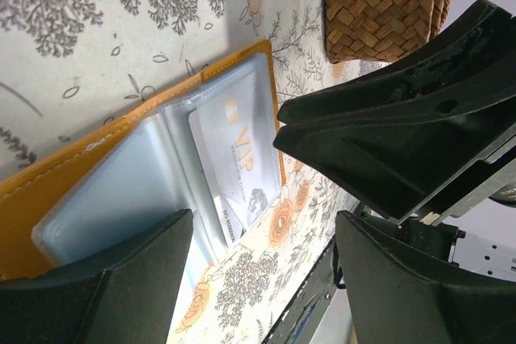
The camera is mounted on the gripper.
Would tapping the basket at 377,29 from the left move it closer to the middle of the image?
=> no
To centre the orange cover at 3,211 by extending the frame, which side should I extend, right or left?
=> left
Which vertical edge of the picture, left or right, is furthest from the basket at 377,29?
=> left
